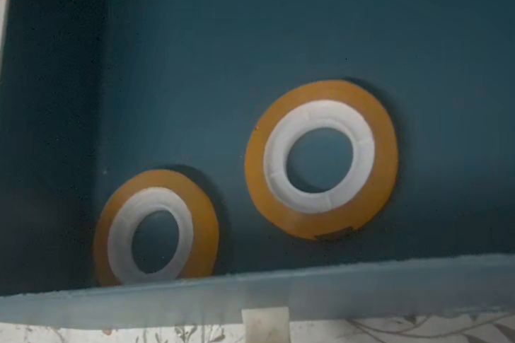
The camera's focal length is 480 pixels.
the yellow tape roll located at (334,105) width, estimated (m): 0.06
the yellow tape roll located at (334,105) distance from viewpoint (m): 0.17
